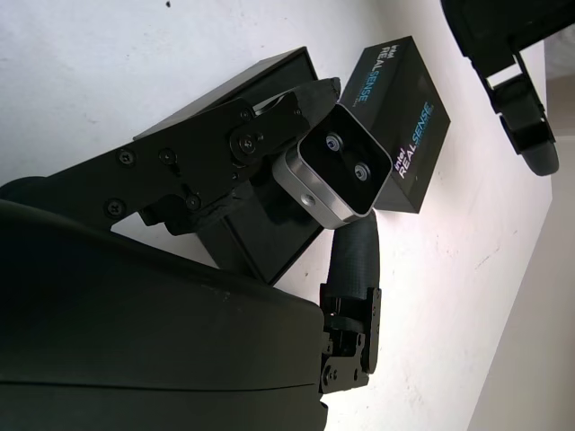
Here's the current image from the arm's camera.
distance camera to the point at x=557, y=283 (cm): 72
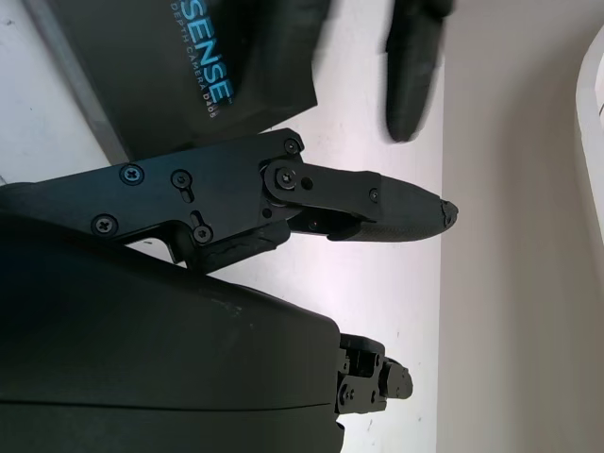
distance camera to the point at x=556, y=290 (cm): 68
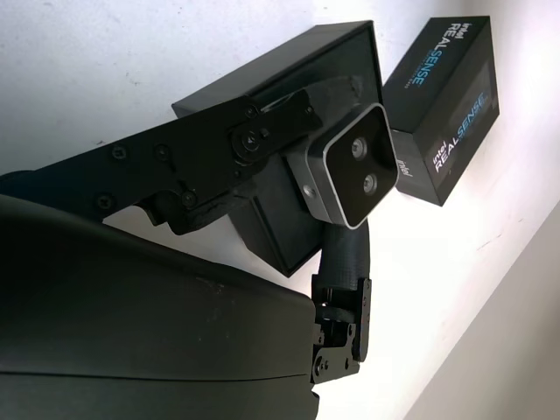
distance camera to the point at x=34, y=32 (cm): 10
